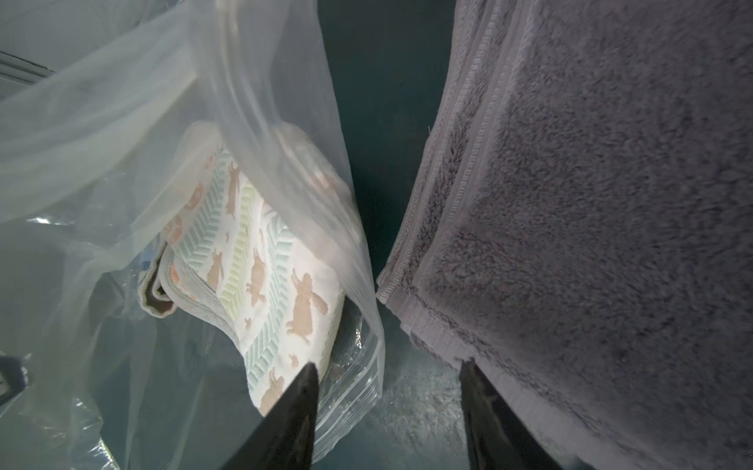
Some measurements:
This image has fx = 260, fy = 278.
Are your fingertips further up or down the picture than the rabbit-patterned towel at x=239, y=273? Down
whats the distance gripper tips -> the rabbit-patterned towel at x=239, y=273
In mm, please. 159 millimetres
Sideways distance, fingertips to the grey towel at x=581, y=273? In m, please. Right by 0.080 metres
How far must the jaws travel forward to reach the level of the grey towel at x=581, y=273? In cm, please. 2.5 centimetres
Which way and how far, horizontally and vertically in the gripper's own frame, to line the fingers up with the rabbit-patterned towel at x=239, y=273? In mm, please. Left by 111 millimetres and down by 32 millimetres
